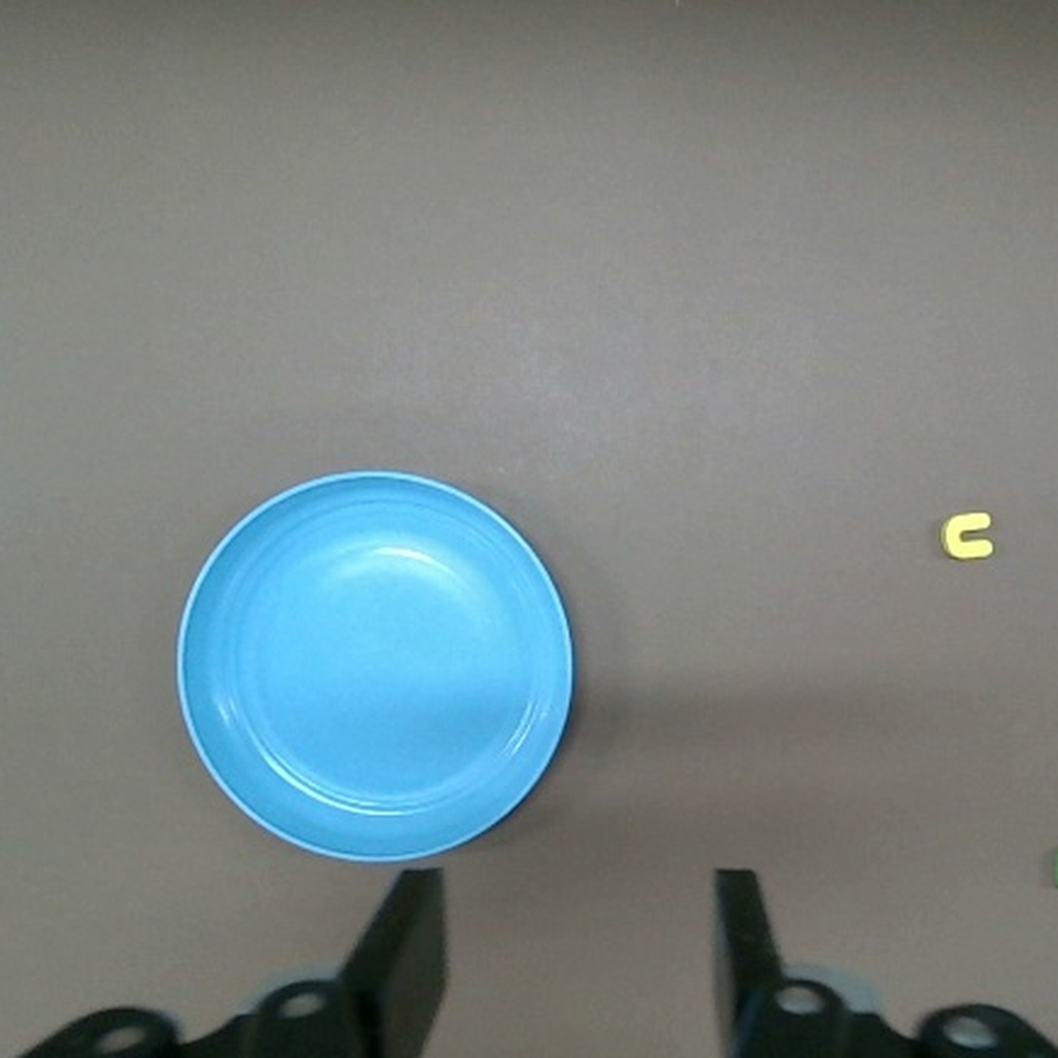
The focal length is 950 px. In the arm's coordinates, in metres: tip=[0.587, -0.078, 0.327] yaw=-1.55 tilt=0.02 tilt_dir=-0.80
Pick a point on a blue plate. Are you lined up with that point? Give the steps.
Blue plate: at (375, 655)
Going straight down, the gripper lands at: (607, 633)
Offset right in the image ≈ -0.120 m
Offset up in the image ≈ -0.008 m
Image right, in the arm's axes = (cos(yaw), sin(yaw)) = (cos(-1.55), sin(-1.55)) = (0.021, -1.000)
Image up, in the arm's axes = (-sin(yaw), cos(yaw)) = (1.000, 0.021)
Move = offset right · image right + offset up · image up = -0.120 · (0.021, -1.000) + (-0.008) · (1.000, 0.021) = (-0.011, 0.120) m
Target = tip + move = (0.587, -0.078) + (-0.011, 0.120) = (0.576, 0.042) m
Length of the move = √((-0.011)² + 0.120²) = 0.121 m
Lined up (within 0.02 m)? 0.121 ≥ 0.02, so no
